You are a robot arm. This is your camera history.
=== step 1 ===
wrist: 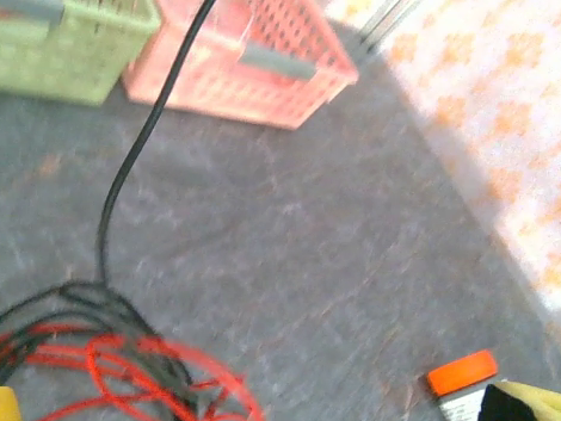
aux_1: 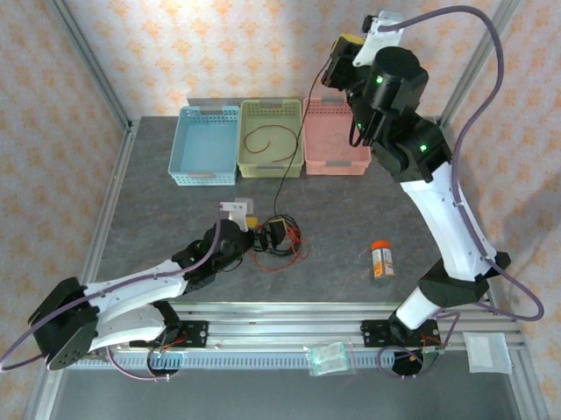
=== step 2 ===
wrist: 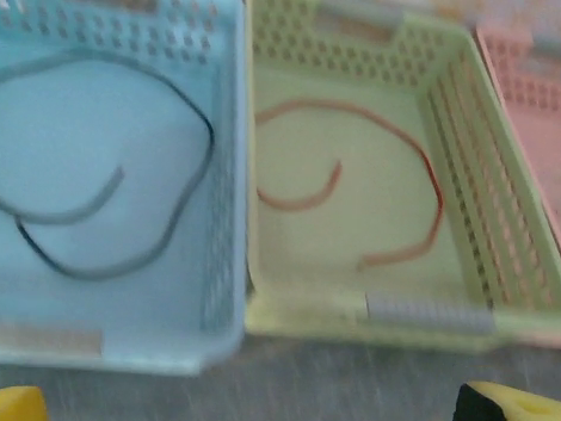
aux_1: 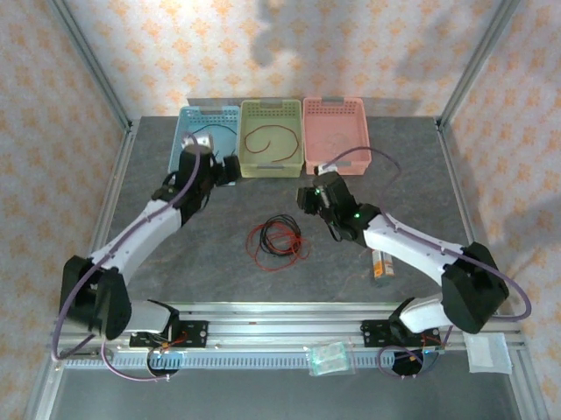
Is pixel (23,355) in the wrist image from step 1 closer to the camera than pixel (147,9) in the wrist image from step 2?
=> Yep
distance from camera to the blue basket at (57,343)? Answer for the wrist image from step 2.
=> Approx. 193 millimeters
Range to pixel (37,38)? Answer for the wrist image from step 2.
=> Approx. 383 millimeters
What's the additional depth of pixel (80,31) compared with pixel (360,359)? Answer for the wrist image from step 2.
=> Approx. 58 millimeters
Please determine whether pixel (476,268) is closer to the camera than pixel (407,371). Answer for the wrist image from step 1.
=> Nope
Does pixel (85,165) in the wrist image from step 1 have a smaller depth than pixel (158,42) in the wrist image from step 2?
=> Yep
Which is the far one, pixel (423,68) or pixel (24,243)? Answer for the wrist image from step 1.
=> Pixel (423,68)
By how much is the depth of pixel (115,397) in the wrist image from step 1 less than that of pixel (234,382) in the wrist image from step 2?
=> 63 millimeters
